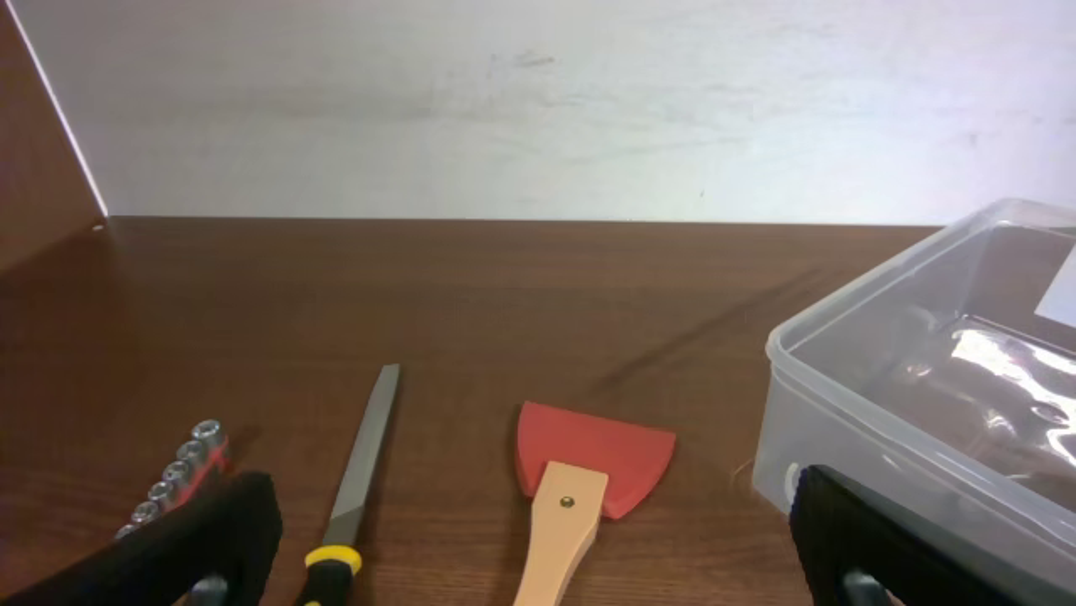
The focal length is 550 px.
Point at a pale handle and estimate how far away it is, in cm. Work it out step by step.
Position in the image: (565, 510)
Opposite edges: (532, 532), (591, 545)
Size in the image = √((591 − 532)² + (545 − 532)²) = 60 px
True size ≈ 3.0 cm
Depth = focal length × true size ÷ size in the image = 550 × 3.0 ÷ 60 = 27.5 cm
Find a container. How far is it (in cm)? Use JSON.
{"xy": [920, 401], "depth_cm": 36.4}
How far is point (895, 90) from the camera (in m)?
0.539
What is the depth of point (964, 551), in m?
0.064
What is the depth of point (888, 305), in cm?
32.6
